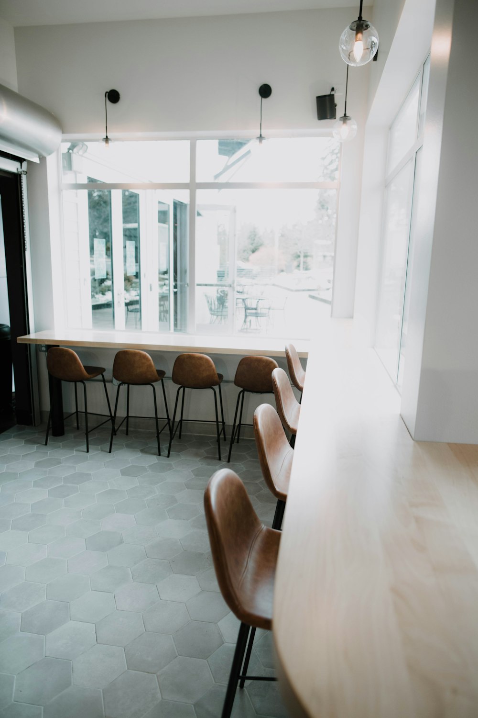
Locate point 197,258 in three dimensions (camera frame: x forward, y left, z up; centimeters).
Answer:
(445, 40, 98)

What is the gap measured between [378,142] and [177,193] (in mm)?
1862

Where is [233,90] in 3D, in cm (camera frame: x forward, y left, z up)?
(398, 5, 232)

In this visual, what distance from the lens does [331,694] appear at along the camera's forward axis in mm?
649

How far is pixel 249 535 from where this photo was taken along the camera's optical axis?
1.47 meters

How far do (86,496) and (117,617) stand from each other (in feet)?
4.01

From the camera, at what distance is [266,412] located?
74.4 inches

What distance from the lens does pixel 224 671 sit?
1.75 m

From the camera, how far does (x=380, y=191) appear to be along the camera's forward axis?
3.95 meters

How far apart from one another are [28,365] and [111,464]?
59.4 inches

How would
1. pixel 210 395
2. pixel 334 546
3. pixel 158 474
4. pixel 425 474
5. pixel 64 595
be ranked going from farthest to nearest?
pixel 210 395, pixel 158 474, pixel 64 595, pixel 425 474, pixel 334 546

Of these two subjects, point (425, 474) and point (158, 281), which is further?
point (158, 281)

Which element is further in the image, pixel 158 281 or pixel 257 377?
pixel 158 281

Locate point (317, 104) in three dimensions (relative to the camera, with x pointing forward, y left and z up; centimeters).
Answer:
(381, -65, 211)

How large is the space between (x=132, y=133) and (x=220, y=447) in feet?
9.72

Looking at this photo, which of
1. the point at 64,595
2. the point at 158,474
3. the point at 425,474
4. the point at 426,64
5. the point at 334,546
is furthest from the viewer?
the point at 158,474

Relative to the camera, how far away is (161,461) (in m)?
3.73

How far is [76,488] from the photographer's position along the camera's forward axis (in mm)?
3246

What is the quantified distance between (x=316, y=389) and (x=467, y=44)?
1.48 metres

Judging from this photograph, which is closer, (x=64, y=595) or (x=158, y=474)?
(x=64, y=595)

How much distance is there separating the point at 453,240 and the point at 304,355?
223 centimetres

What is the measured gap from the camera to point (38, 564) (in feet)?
7.84

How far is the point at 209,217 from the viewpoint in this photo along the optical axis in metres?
4.36
